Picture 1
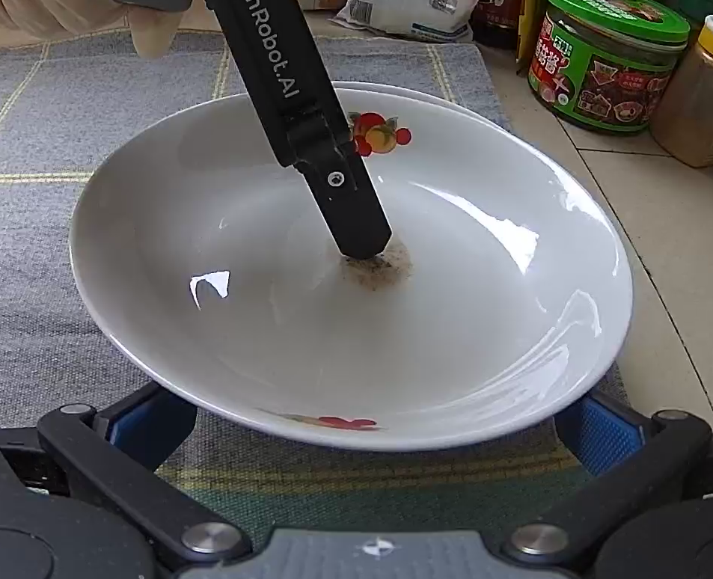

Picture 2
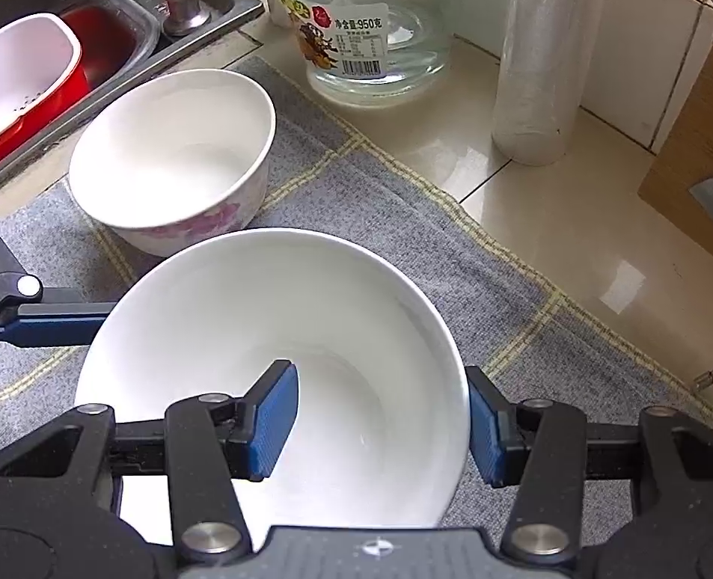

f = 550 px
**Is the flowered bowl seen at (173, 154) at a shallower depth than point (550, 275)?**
no

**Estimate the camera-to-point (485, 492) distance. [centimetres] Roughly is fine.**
22

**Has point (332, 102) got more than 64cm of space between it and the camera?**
no

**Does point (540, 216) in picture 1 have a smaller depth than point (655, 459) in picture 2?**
no

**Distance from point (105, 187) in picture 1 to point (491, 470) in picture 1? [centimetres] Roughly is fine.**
16

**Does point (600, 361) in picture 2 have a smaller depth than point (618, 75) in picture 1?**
yes

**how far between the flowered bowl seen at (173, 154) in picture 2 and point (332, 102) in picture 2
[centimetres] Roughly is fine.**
11

